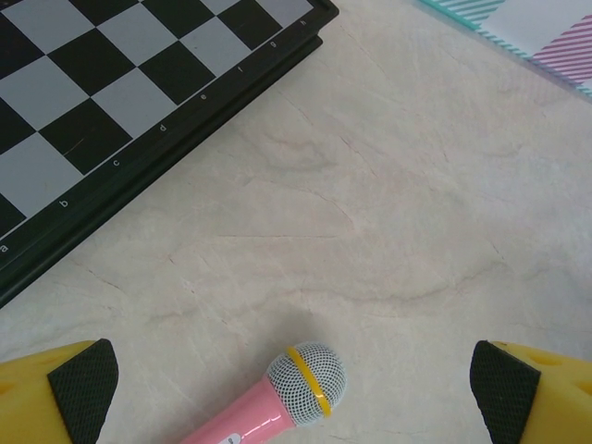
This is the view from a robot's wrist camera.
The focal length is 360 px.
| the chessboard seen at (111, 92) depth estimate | 24.6 centimetres |
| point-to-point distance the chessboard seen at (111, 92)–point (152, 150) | 4.8 centimetres |
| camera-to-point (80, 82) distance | 24.1 centimetres |
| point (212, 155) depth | 30.0 centimetres |
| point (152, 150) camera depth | 24.8 centimetres |
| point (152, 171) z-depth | 27.3 centimetres |
